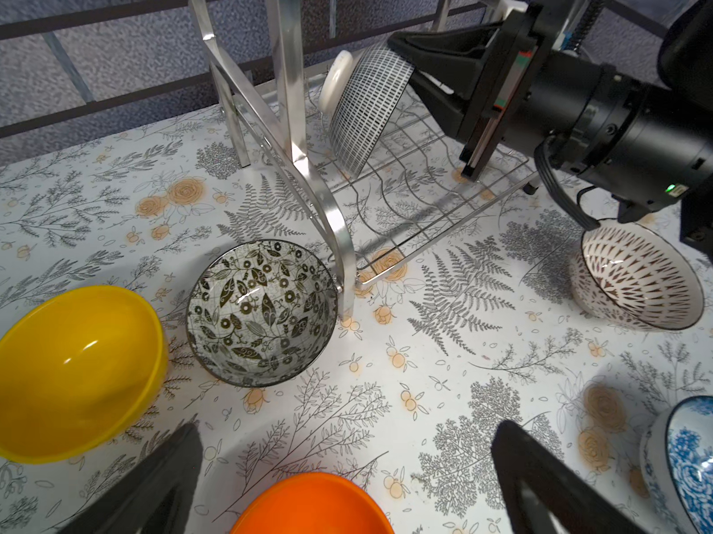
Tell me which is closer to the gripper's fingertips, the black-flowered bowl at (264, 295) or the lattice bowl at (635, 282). The black-flowered bowl.
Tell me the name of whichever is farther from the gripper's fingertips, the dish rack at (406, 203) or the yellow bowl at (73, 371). The dish rack.
